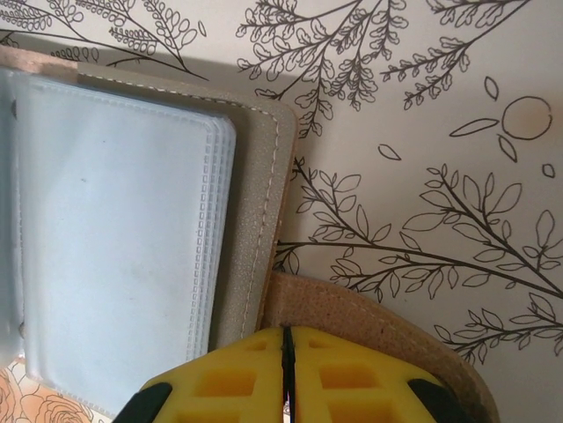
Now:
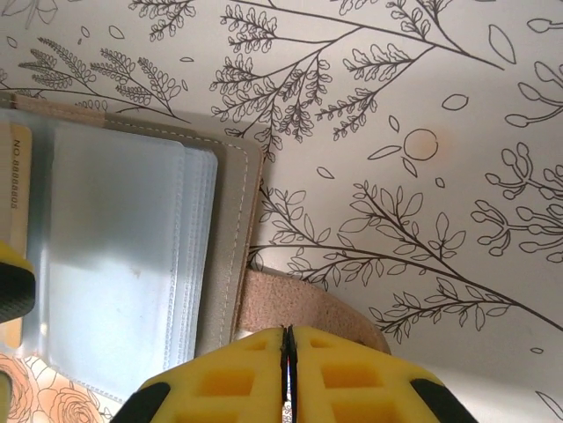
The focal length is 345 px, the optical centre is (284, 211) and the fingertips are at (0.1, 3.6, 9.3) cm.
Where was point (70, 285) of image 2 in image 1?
[52, 282]
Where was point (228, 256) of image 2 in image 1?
[249, 255]
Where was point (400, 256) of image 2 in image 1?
[482, 264]
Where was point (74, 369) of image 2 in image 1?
[64, 379]
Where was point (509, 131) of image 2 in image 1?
out of view
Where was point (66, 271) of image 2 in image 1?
[48, 266]
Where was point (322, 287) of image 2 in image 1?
[374, 298]
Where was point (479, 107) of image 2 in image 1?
out of view
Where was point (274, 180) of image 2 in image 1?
[318, 159]
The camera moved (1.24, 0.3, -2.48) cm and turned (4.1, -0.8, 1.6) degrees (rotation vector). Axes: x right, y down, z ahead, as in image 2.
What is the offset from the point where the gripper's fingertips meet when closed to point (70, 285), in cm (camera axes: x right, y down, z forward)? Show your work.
Same point in image 1: (52, 282)
Lens distortion: small
Without the rotation = (52, 282) rotated by (-4.1, 0.8, -1.6) degrees = (57, 314)
Shift in y = 314 − 285 = 29 px
Pixels from centre = 314 − 211 = 103 px
Depth = (focal length × move down − pixels from centre × move ahead) ÷ shift = (345 × 0.3 − 103 × (-2.48)) ÷ 29 = (103.5 − (-255.44)) ÷ 29 = 358.94 ÷ 29 = 12.4 cm
Right of the camera = (x − centre x) × depth ÷ focal length = (70 − 284) × 12.4 ÷ 345 = -7.7 cm
Down from the camera = (y − centre y) × depth ÷ focal length = (285 − 211) × 12.4 ÷ 345 = 2.7 cm
Offset = (right, down, depth) − fingertips = (-7.7, 2.7, 12.4) − (0.1, 3.6, 9.3) = (-7.8, -0.9, 3.1) cm
Between the fingers? no
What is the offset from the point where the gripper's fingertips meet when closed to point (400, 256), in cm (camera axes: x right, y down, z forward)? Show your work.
Same point in image 1: (482, 264)
Lens distortion: small
Without the rotation = (482, 264) rotated by (-4.1, 0.8, -1.6) degrees = (493, 284)
Shift in x = 493 − 400 = 93 px
Pixels from centre = 493 − 284 = 209 px
Depth = (focal length × move right − pixels from centre × move ahead) ÷ shift = (345 × 1.24 − 209 × (-2.48)) ÷ 93 = (427.8 − (-518.32)) ÷ 93 = 946.12 ÷ 93 = 10.2 cm
Right of the camera = (x − centre x) × depth ÷ focal length = (400 − 284) × 10.2 ÷ 345 = 3.4 cm
Down from the camera = (y − centre y) × depth ÷ focal length = (256 − 211) × 10.2 ÷ 345 = 1.3 cm
Offset = (right, down, depth) − fingertips = (3.4, 1.3, 10.2) − (0.1, 3.6, 9.3) = (3.3, -2.3, 0.9) cm
Between the fingers? no
